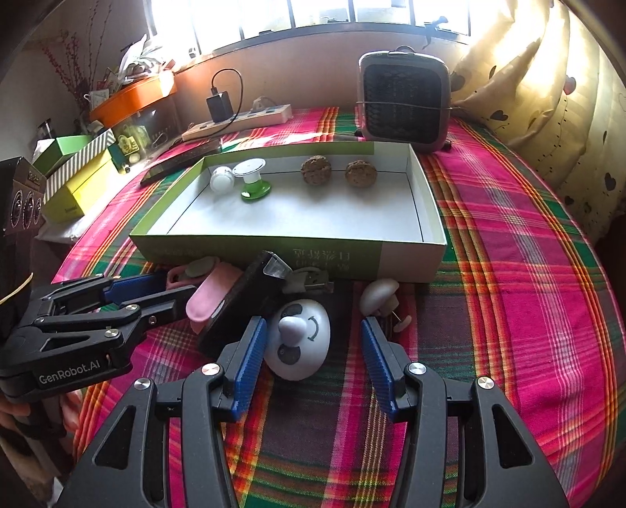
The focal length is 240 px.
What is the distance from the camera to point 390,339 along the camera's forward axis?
125mm

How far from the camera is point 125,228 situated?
25.4 cm

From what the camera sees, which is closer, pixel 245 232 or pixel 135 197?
pixel 245 232

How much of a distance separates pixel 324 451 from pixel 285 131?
42.1 centimetres

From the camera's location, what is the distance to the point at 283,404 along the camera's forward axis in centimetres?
10.8

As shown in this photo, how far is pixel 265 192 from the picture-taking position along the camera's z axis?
0.229 metres

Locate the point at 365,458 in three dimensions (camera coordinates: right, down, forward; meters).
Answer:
(0.026, 0.094, 0.084)

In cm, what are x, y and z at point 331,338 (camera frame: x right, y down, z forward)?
(1.1, 4.3, 13.1)

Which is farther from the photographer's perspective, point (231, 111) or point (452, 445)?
point (231, 111)

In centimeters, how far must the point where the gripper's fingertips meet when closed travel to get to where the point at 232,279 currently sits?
5.8

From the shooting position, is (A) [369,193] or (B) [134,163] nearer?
(A) [369,193]

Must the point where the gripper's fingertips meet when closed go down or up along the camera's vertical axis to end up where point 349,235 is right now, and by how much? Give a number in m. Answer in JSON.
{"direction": "up", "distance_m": 0.056}

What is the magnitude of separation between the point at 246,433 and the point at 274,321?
6.5 cm

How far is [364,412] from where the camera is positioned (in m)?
0.101

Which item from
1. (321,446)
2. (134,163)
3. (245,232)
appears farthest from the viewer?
(134,163)

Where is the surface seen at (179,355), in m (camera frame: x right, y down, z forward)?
(-0.086, 0.061, 0.132)

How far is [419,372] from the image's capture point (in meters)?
0.073

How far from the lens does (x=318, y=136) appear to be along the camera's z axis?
329 millimetres

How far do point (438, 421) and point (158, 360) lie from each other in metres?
0.162

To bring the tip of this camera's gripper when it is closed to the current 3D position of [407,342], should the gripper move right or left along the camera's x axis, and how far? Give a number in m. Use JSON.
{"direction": "right", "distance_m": 0.052}

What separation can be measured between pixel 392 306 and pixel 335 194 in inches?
5.13

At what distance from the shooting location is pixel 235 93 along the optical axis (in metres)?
0.504

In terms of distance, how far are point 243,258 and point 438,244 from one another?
0.119m

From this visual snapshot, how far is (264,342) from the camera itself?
0.364 ft

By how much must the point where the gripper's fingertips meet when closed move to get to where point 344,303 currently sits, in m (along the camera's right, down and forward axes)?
(0.019, -0.011, 0.015)

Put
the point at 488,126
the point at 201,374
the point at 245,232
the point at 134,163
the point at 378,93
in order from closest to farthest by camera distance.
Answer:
the point at 201,374 → the point at 245,232 → the point at 378,93 → the point at 488,126 → the point at 134,163

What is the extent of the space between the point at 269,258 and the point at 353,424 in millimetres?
95
